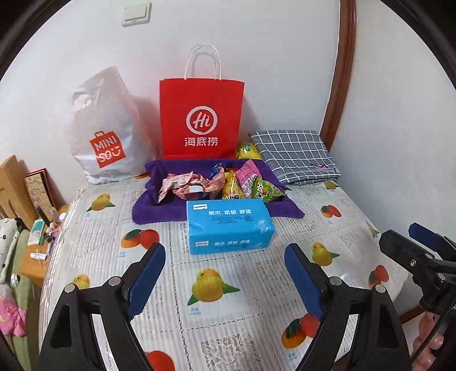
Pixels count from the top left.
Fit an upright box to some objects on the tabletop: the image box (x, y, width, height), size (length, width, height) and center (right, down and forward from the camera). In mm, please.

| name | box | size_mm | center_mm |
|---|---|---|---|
| blue tissue pack | [186, 199, 89, 55] | [150, 82, 60] | [1, 79, 324] |

